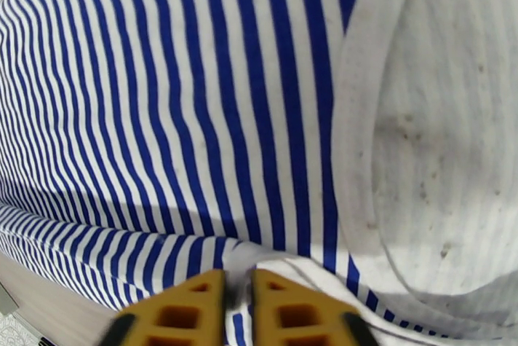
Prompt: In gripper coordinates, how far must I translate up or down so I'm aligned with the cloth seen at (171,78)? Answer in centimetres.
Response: up by 6

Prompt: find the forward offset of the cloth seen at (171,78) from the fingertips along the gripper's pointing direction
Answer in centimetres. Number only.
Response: 4

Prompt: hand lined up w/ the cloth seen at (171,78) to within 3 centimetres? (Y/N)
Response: N

